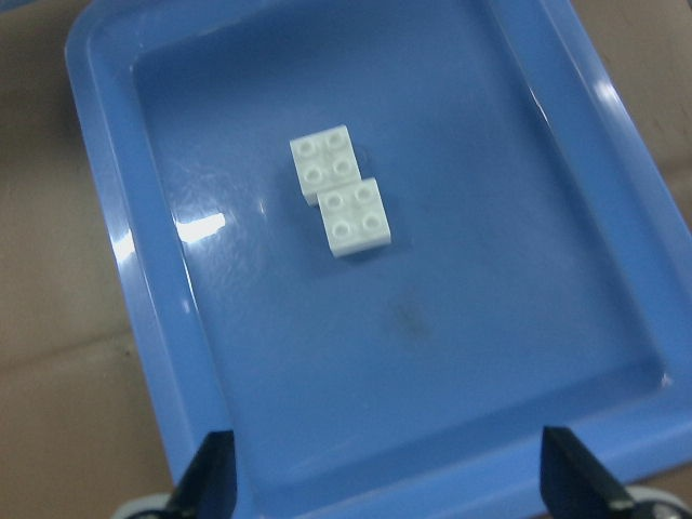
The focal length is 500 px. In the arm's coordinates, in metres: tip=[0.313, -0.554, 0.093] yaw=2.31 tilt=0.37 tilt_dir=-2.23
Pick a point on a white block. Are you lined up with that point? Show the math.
White block: at (351, 210)
Where the gripper would land: (387, 427)
Gap right in the picture ≈ -0.015 m
Gap up in the picture ≈ 0.108 m
Picture right, in the arm's axes = (cos(yaw), sin(yaw)) = (cos(2.31), sin(2.31)) = (-0.674, 0.739)
Picture up, in the arm's axes = (-sin(yaw), cos(yaw)) = (-0.739, -0.674)
Move = gap right × picture right + gap up × picture up = -0.015 × (-0.674, 0.739) + 0.108 × (-0.739, -0.674) = (-0.070, -0.084) m
New position = tip + move = (0.313, -0.554) + (-0.070, -0.084) = (0.243, -0.638) m
Distance to move = √((-0.070)² + (-0.084)²) = 0.109 m
Lined up (within 0.02 m)? 0.109 ≥ 0.02, so no
